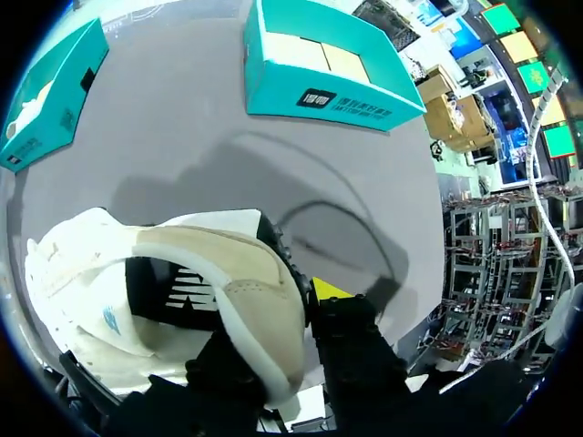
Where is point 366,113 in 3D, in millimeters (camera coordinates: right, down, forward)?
(146, -198, 344)

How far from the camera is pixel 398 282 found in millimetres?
425

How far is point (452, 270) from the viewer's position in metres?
1.526

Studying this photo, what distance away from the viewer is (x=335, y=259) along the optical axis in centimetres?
35.8

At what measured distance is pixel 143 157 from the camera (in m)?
0.241

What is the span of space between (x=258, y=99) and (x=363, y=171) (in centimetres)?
26.5

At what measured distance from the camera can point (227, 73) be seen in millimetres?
304

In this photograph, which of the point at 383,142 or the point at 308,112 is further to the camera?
the point at 383,142

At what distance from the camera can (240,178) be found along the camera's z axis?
0.305 metres

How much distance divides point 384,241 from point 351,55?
0.550 m

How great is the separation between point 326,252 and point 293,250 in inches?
2.60

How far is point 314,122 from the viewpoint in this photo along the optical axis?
14.43 inches

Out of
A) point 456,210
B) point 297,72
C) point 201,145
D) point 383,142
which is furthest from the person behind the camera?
point 456,210

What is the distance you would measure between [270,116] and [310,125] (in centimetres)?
8.3

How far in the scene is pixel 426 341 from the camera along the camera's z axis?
161.6 centimetres

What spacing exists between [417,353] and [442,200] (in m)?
2.005

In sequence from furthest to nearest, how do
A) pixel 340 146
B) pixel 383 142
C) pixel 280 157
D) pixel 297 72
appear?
pixel 383 142 → pixel 340 146 → pixel 280 157 → pixel 297 72

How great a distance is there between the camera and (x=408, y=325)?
1.441 ft

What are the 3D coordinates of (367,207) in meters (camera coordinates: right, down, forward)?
(0.155, -0.005, 0.399)

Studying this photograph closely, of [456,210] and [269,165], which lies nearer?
[269,165]

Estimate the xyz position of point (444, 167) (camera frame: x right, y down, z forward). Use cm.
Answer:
(206.4, -57.4, 204.0)

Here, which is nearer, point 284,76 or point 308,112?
point 284,76

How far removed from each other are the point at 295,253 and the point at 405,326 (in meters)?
0.447
